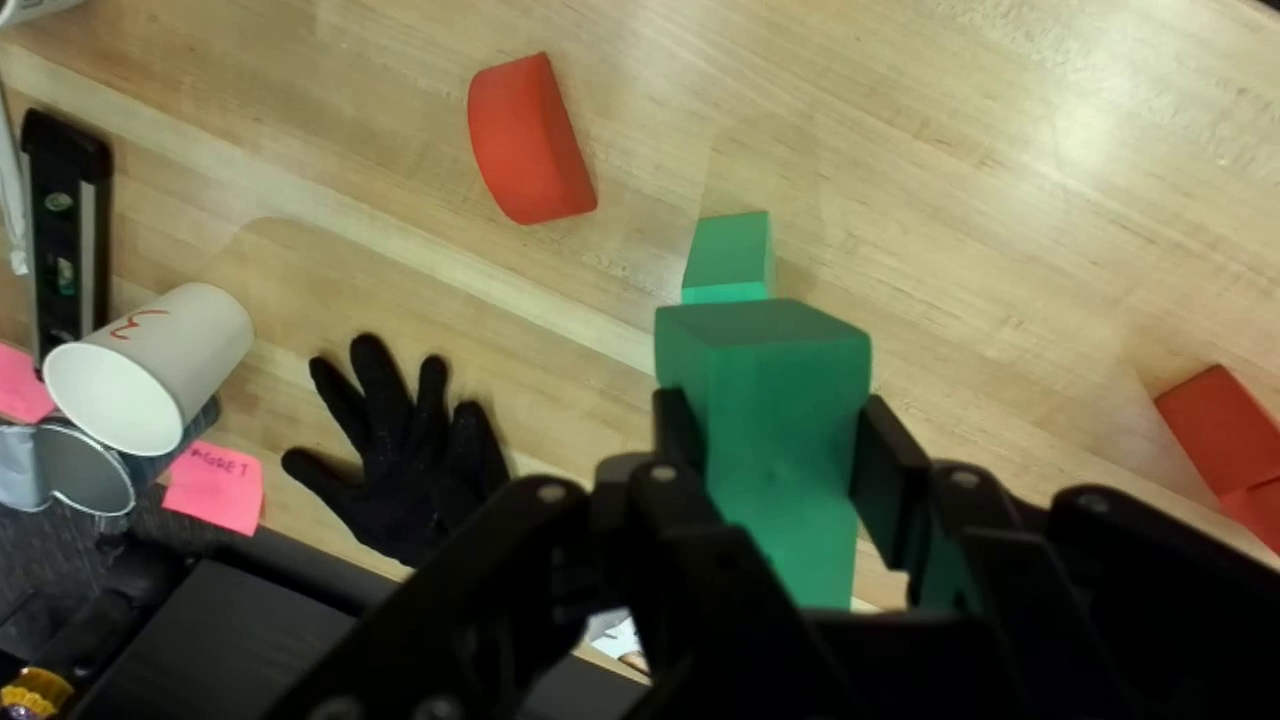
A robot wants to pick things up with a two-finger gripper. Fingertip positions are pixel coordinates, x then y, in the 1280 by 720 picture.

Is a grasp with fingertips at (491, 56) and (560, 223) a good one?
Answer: Yes

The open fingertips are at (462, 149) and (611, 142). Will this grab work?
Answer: Yes

